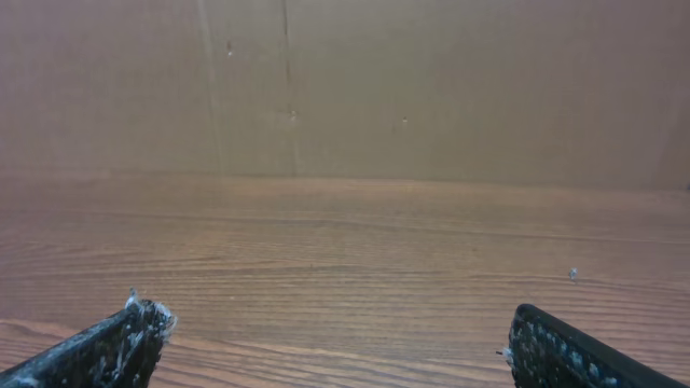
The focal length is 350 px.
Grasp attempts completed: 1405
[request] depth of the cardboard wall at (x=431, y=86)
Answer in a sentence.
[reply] I'd estimate 0.563 metres.
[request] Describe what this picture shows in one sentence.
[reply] Two dark, worn gripper fingers reach in from the bottom corners over an otherwise empty brown wood-grain surface, with a plain brown cardboard-like panel behind it.
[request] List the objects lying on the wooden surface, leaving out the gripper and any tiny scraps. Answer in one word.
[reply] None
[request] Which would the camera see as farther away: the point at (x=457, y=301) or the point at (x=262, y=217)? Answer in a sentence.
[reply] The farther one is the point at (x=262, y=217).
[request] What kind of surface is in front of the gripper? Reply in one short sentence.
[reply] It is a brown surface with a wood-grain pattern.
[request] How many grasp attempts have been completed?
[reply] 1405 grasp attempts
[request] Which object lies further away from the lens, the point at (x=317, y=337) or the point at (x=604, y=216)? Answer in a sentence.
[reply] That would be the point at (x=604, y=216).
